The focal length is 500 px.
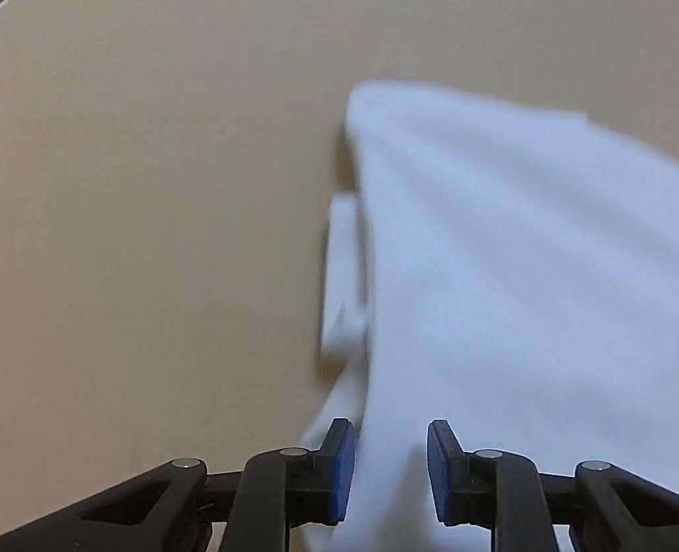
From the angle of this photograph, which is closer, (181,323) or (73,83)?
(181,323)

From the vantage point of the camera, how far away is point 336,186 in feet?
0.930

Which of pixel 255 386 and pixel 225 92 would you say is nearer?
pixel 255 386

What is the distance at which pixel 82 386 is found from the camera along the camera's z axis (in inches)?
8.19

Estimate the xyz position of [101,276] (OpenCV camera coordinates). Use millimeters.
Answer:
(-125, -1, 240)

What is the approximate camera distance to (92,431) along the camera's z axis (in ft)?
0.647

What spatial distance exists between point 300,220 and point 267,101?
10.7cm

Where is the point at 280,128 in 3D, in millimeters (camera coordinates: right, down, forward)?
(-39, -95, 308)

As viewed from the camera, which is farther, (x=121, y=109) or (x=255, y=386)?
(x=121, y=109)

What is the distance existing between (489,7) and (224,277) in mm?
396

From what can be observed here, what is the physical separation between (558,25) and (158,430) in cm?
51.9

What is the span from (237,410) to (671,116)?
460mm

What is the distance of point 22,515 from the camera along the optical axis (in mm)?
172

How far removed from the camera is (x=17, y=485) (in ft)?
0.587

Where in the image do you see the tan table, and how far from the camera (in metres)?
(109, 167), 0.281 metres

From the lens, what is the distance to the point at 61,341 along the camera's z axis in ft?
0.717

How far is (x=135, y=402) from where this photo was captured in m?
0.207

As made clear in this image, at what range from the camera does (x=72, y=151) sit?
0.287 m
